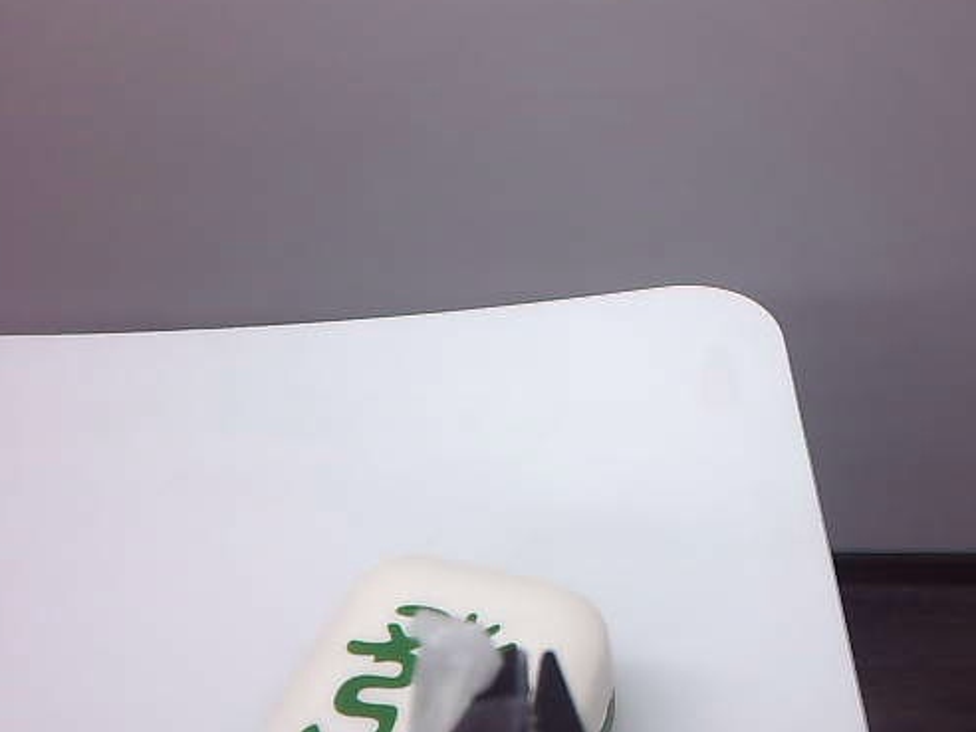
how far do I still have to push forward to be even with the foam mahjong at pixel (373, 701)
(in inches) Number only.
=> 3.6
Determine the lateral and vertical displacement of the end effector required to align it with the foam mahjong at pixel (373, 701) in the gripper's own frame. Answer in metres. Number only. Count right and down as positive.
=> -0.057, 0.134
